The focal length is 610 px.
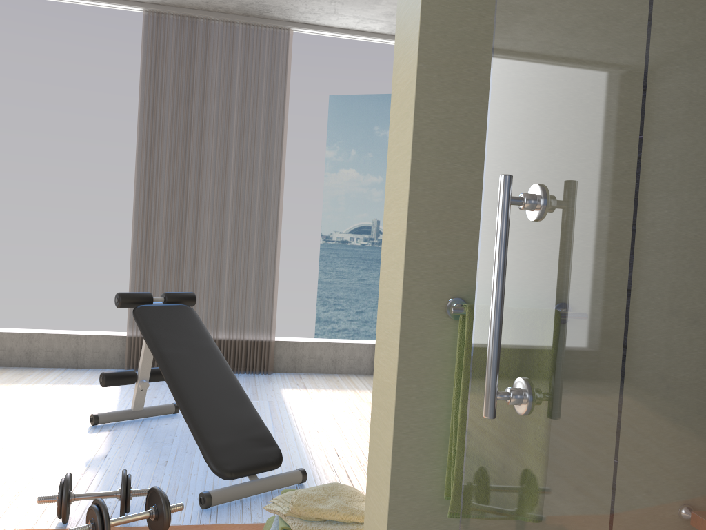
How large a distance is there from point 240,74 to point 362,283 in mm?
30802

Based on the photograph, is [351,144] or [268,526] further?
[351,144]

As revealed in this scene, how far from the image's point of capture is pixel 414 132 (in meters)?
1.22

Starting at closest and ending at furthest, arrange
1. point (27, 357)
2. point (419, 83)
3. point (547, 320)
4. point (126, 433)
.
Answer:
1. point (547, 320)
2. point (419, 83)
3. point (126, 433)
4. point (27, 357)

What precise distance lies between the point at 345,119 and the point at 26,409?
33438 millimetres

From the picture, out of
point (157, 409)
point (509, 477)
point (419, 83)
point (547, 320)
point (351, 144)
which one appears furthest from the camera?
point (351, 144)

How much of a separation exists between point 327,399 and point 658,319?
12.5 feet

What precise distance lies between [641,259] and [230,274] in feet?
14.4

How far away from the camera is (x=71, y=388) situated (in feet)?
13.3

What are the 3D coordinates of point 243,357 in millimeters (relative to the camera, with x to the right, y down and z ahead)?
(-862, 731, 4822)

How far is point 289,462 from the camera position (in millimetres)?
2959

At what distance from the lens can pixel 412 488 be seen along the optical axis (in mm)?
1249

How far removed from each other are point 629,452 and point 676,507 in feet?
0.22

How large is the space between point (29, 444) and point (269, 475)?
1215mm

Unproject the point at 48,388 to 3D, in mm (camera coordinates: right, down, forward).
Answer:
(-2015, 815, 4047)

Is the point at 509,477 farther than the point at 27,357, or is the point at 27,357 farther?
the point at 27,357

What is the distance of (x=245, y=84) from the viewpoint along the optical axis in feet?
15.6

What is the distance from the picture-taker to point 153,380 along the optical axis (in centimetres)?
347

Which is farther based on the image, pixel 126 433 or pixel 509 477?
pixel 126 433

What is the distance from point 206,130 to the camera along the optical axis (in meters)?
4.71

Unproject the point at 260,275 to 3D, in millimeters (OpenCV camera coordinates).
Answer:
(-727, 79, 4832)

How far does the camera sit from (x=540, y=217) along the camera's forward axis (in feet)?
2.43

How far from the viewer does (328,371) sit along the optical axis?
5.04 m
